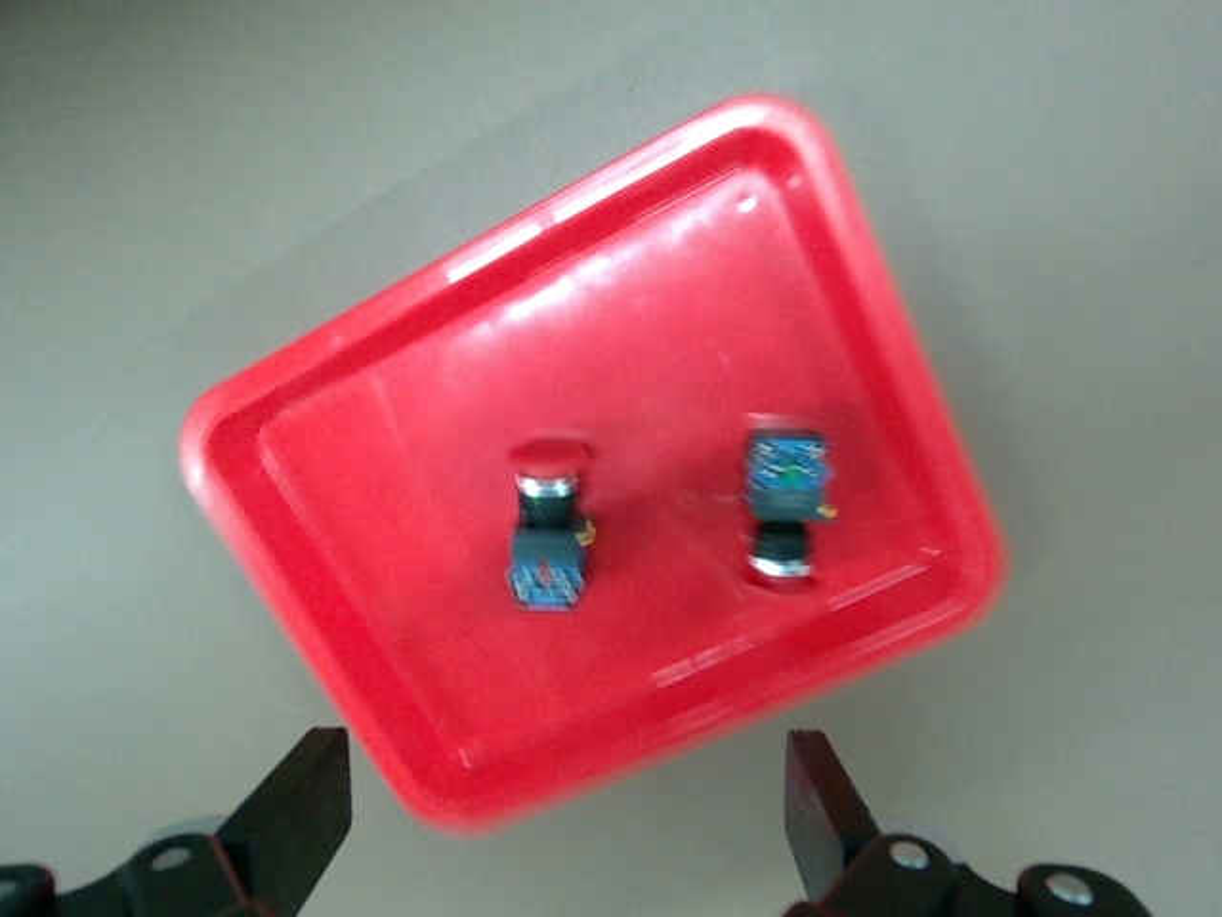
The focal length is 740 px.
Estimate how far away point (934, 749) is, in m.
0.400
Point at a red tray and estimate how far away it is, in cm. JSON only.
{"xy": [697, 291], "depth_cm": 34.9}
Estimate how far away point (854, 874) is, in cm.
10.3
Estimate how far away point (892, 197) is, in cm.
33.6
